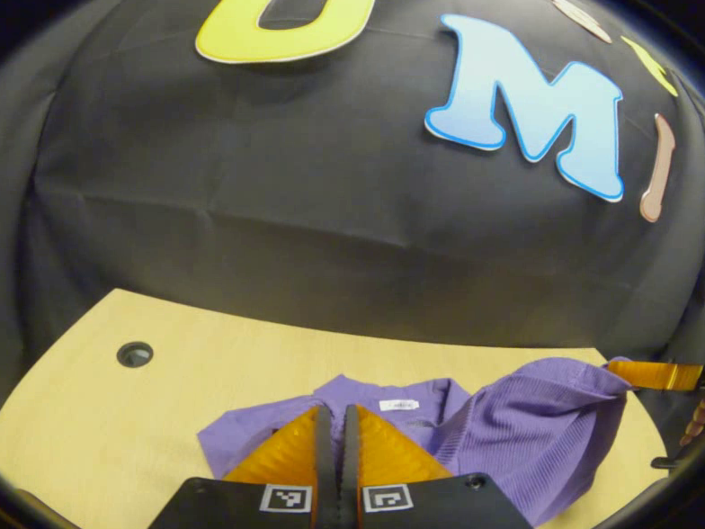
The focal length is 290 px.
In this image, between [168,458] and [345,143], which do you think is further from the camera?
[345,143]

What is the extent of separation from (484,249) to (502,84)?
0.31 meters

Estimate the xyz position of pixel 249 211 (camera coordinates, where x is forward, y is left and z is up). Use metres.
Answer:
(0.404, 0.153, 0.091)

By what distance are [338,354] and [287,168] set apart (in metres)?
0.33

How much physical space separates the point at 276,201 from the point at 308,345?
256 mm

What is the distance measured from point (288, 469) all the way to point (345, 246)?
14.41 inches

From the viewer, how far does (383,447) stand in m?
0.09

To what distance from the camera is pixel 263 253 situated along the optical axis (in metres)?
0.43

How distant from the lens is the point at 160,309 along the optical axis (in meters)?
0.42

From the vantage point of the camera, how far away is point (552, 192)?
0.38 meters

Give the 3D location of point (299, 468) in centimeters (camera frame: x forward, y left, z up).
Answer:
(7.4, 1.7, -7.9)

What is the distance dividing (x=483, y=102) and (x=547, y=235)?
0.885ft

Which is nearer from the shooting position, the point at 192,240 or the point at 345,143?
the point at 345,143

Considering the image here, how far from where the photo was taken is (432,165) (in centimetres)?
37.7

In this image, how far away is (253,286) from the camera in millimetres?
449

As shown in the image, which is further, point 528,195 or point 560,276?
point 560,276

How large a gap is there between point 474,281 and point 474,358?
168mm

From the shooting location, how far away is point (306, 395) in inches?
12.71

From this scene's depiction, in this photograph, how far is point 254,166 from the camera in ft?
1.25

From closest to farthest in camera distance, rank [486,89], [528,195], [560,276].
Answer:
1. [486,89]
2. [528,195]
3. [560,276]

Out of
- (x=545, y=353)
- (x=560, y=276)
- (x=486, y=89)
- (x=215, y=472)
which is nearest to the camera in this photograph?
(x=215, y=472)

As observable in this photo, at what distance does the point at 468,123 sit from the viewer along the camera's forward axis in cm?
35.0

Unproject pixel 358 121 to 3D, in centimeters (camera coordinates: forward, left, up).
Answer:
(35.8, -1.1, 22.7)
